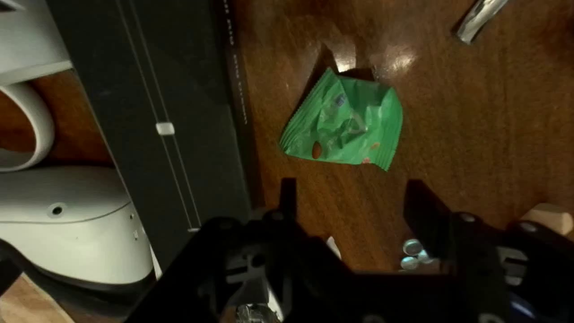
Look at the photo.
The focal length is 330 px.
How wide should I open the fingers to get around the green packet? In m, please.
~0.080 meters.
